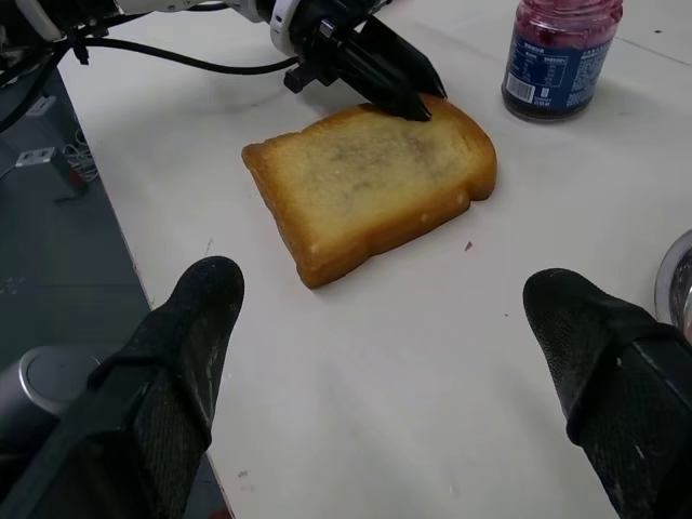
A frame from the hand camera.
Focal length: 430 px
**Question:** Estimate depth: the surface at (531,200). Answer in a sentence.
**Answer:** The camera is 24.3 centimeters from the surface at (531,200).

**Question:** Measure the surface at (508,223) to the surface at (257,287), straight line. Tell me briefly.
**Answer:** Approximately 14.3 centimeters.

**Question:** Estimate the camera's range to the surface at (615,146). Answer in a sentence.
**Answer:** I'd say 26.0 centimeters.

